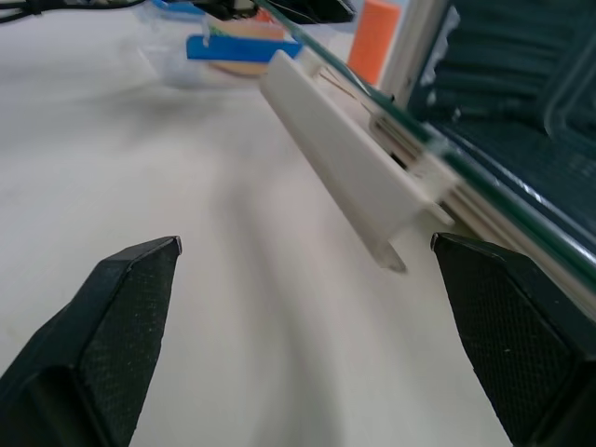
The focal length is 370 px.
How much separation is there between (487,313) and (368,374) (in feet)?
0.304

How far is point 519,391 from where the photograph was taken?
66 millimetres

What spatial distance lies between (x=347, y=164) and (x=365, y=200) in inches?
0.71

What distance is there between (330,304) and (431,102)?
22.5cm

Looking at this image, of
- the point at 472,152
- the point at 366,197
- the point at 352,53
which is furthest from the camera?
the point at 352,53

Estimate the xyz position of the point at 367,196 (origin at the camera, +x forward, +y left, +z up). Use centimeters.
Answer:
(12.9, -2.6, 0.9)

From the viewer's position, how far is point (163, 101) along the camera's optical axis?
1.075 ft

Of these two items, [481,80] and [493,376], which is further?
[481,80]

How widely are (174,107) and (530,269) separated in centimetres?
31.4

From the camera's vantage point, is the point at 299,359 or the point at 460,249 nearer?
the point at 460,249

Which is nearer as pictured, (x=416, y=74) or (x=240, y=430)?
(x=240, y=430)

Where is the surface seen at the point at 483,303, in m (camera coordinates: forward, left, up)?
(0.077, -0.040, -0.017)

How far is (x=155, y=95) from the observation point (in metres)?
0.334

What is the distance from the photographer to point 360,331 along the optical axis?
173 millimetres

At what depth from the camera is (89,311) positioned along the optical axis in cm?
6.2

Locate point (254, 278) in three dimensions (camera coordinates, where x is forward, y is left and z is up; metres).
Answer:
(0.191, 0.020, -0.029)

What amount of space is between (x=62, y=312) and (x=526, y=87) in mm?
416

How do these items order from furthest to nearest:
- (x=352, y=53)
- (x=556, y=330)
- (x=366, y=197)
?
(x=352, y=53), (x=366, y=197), (x=556, y=330)

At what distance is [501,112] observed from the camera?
1.165ft

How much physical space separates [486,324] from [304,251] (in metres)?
0.140

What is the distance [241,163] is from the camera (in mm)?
271

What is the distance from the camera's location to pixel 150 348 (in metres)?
0.078

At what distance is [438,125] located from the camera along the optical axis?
326 mm
